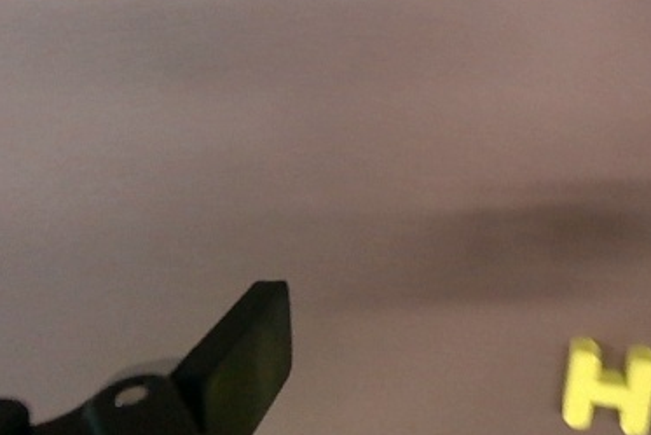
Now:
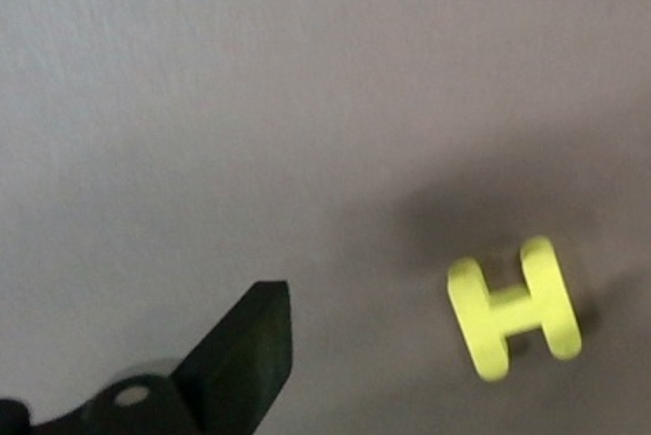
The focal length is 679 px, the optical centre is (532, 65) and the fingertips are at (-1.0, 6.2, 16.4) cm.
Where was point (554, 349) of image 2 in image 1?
[626, 429]
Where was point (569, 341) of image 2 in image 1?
[637, 427]
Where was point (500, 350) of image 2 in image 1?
[585, 410]
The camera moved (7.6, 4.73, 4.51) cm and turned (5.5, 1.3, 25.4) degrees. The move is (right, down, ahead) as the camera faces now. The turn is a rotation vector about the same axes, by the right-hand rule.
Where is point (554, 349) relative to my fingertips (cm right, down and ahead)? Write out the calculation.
In image 1: (626, 429)
Lens distortion: small
Corrected for the turn = (626, 429) rotated by (-5.5, -1.3, -25.4) degrees = (784, 435)
Shift in x = 784 - 554 = 230 px
Pixels from centre = 784 - 532 = 252 px
Depth = (focal length × move right - pixels from centre × move ahead) / shift = (679 × 7.6 - 252 × 4.51) / 230 = (5160.4 - 1136.52) / 230 = 4023.88 / 230 = 17.5 cm
Right of the camera = (x - centre x) × depth / focal length = (554 - 532) × 17.5 / 679 = 0.6 cm
Down from the camera = (y - centre y) × depth / focal length = (349 - 65) × 17.5 / 679 = 7.3 cm
From the fingertips = (right, down, depth) - fingertips = (0.6, 7.3, 17.5) - (-1.0, 6.2, 16.4) = (1.6, 1.1, 1.1) cm
Would closing now pinch that exact spot? maybe
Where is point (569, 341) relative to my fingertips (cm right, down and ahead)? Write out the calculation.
In image 1: (637, 427)
Lens distortion: small
Corrected for the turn = (637, 427) rotated by (-5.5, -1.3, -25.4) degrees = (793, 428)
Shift in x = 793 - 569 = 224 px
Pixels from centre = 793 - 532 = 261 px
Depth = (focal length × move right - pixels from centre × move ahead) / shift = (679 × 7.6 - 261 × 4.51) / 224 = (5160.4 - 1177.11) / 224 = 3983.29 / 224 = 17.8 cm
Right of the camera = (x - centre x) × depth / focal length = (569 - 532) × 17.8 / 679 = 1.0 cm
Down from the camera = (y - centre y) × depth / focal length = (341 - 65) × 17.8 / 679 = 7.2 cm
From the fingertips = (right, down, depth) - fingertips = (1.0, 7.2, 17.8) - (-1.0, 6.2, 16.4) = (2.0, 1.0, 1.4) cm
Would closing now pinch that exact spot? maybe
